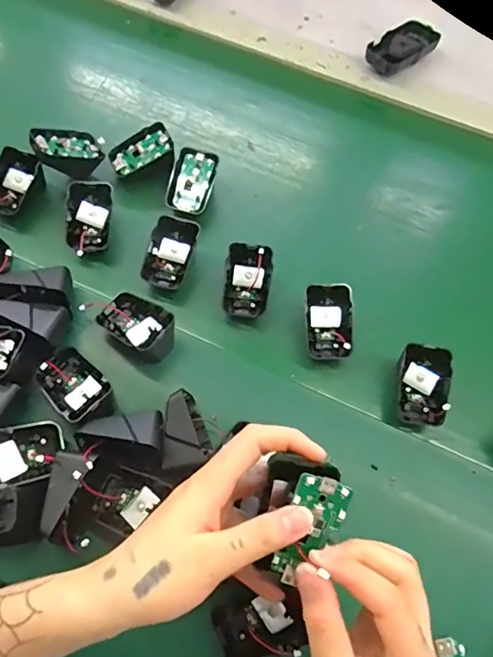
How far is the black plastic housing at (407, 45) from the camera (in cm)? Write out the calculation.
Opposite edges: (372, 67), (433, 28)
Physical size ≈ 9.5 cm
Apparent size = sqrt((433 - 372)^2 + (67 - 28)^2) = 72 px
Focal length ≈ 490 px
Depth = focal length * physical size / apparent size = 490 * 9.5 / 72 = 64.7 cm
